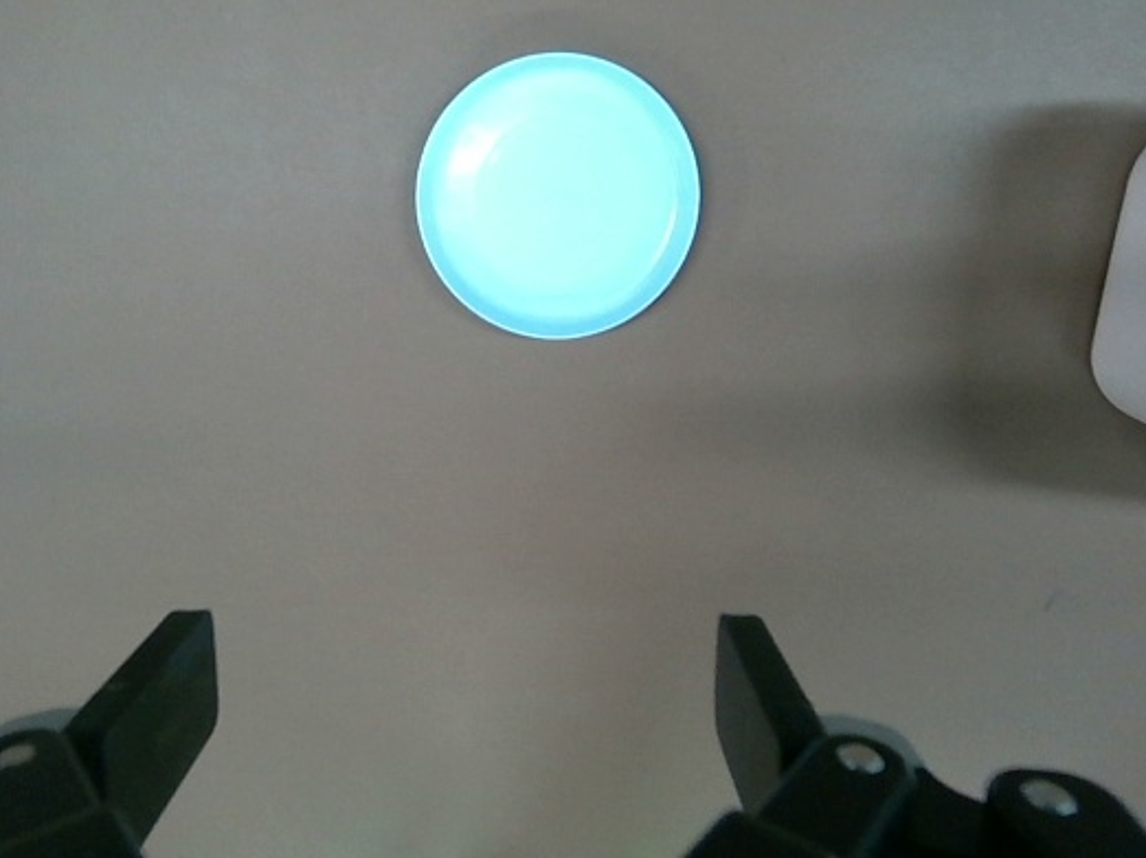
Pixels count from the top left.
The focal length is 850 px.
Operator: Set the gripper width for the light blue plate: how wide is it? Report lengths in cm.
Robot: 18.5 centimetres.
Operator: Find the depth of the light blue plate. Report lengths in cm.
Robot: 56.9 centimetres.
